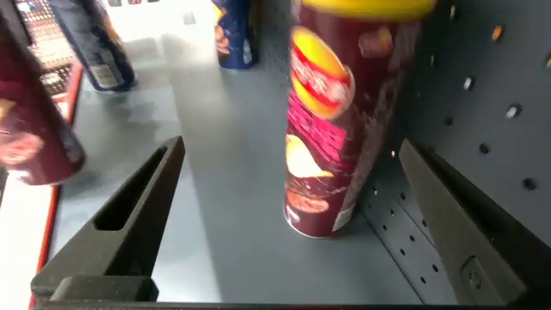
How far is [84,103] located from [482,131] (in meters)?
0.481

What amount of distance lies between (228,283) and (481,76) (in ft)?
0.772

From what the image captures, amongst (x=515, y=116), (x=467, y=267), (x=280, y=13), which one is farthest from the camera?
(x=280, y=13)

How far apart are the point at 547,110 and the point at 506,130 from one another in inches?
0.76

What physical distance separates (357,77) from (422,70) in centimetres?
6.3

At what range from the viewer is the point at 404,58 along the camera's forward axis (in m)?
0.138

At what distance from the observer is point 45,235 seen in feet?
0.908

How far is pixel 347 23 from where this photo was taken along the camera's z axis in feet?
0.414

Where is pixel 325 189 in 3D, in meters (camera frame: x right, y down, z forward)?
(0.038, 0.026, 0.207)

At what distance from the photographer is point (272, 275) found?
24.8 cm

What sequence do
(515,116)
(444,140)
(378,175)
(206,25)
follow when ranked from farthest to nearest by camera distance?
(206,25), (378,175), (444,140), (515,116)

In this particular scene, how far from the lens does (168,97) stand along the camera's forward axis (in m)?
0.421

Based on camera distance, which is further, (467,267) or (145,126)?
(145,126)

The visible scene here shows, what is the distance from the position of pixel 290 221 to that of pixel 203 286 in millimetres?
96

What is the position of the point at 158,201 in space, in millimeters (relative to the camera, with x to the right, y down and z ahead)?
(-38, 16, 93)

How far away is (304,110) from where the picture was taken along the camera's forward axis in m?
0.181

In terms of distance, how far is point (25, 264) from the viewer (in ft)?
0.852

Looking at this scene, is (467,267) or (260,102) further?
(260,102)

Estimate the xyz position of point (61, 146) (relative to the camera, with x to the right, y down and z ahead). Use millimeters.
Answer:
(-205, -7, 268)

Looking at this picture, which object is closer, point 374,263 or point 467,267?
point 467,267

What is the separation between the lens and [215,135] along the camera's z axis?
364 mm

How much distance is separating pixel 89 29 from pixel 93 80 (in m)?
0.081

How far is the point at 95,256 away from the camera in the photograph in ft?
0.221
